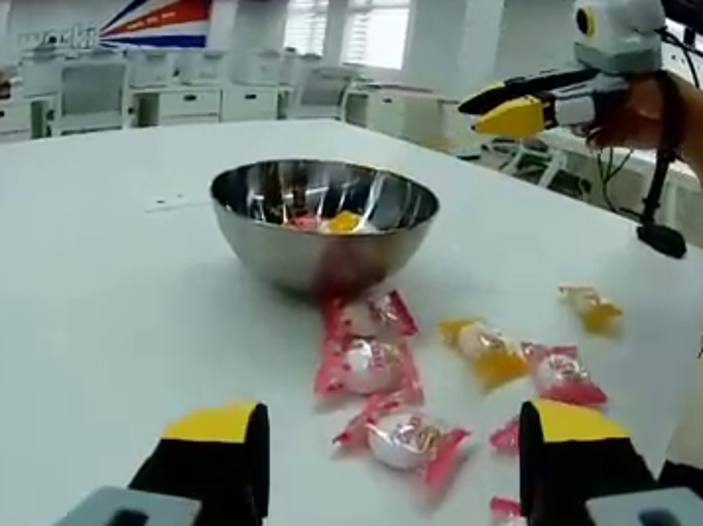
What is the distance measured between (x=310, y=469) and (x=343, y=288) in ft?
0.493

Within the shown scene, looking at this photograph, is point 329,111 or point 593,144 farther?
point 329,111

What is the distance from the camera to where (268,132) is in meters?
1.025

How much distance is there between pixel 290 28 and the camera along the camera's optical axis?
5764 millimetres

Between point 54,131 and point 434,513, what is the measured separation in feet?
7.947

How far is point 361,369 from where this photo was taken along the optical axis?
262 mm

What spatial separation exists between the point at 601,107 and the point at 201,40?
713.0 cm

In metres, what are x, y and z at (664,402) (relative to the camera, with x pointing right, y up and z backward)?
(0.241, -0.122, -0.247)

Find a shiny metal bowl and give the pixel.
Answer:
[327, 223]

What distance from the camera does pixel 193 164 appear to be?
0.709 meters

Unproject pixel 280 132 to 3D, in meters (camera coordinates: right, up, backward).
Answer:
(-0.191, 0.335, -1.044)

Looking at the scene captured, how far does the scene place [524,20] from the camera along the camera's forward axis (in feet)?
13.803

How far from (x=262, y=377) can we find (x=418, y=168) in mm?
655

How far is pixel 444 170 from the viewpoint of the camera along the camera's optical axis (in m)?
0.844

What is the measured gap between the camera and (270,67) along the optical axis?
243.3 centimetres

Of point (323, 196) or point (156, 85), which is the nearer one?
point (323, 196)

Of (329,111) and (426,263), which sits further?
(329,111)

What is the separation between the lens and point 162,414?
22.6 cm

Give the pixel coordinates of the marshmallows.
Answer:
(367, 365)
